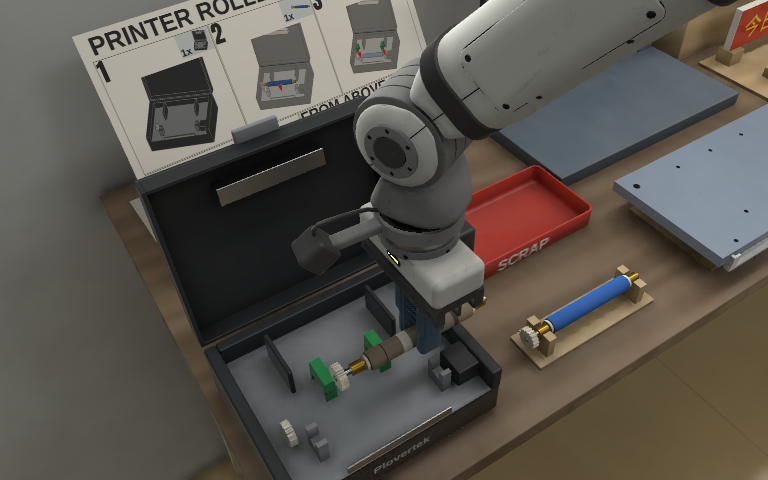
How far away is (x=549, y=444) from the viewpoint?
151.7 cm

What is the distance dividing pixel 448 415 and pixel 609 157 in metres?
0.482

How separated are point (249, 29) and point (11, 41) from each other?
0.874 ft

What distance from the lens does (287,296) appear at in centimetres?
71.8

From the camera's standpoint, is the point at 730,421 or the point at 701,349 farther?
the point at 701,349

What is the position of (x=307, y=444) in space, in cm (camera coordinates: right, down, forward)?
(-6.9, 18.5, 62.8)

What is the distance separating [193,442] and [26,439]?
1.123ft

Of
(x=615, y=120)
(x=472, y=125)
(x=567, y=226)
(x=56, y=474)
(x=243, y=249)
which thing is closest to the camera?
(x=472, y=125)

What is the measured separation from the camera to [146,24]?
2.516 ft

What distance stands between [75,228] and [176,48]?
0.339m

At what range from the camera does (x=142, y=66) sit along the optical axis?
770mm

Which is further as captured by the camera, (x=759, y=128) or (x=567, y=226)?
(x=759, y=128)

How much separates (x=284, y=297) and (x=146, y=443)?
31.15 inches

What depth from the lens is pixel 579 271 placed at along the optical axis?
2.718 ft

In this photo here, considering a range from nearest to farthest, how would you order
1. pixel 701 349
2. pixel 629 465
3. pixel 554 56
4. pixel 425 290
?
pixel 554 56 < pixel 425 290 < pixel 629 465 < pixel 701 349

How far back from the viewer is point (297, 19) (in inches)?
33.44

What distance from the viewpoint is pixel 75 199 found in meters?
0.947

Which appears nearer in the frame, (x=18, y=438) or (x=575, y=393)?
(x=575, y=393)

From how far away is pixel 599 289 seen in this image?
75.7 centimetres

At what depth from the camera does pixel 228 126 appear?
82.6cm

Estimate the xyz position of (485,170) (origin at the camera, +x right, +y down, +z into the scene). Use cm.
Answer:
(14.2, -9.7, 97.0)

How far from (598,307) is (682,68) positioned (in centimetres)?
52.7

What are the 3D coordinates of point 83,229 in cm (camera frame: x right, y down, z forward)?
(-42.6, -1.5, 98.1)
